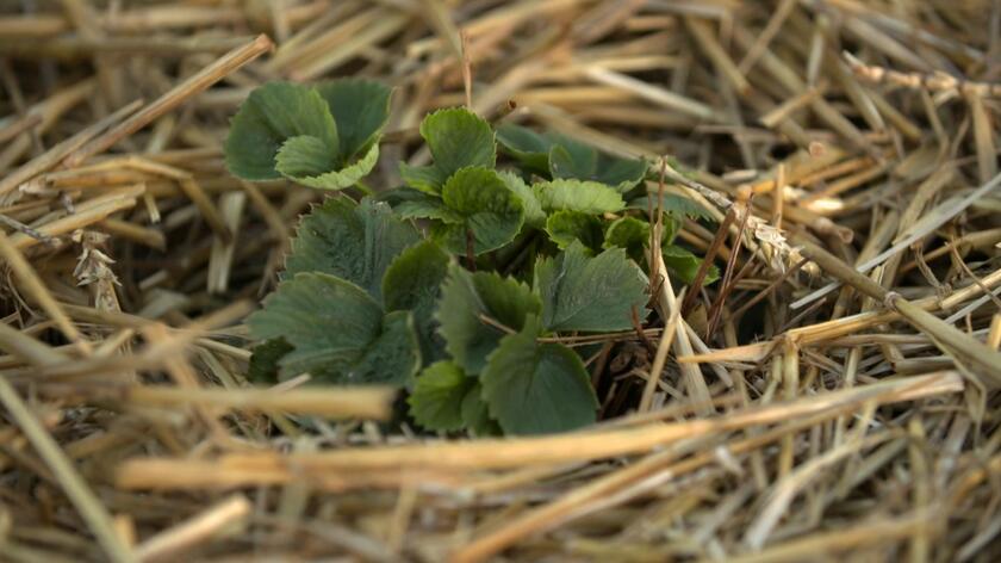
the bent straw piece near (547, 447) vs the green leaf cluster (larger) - the bent straw piece
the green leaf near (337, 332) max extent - 5.5 cm
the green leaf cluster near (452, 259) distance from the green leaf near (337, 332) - 4.6 cm
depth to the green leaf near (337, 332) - 52.1 cm
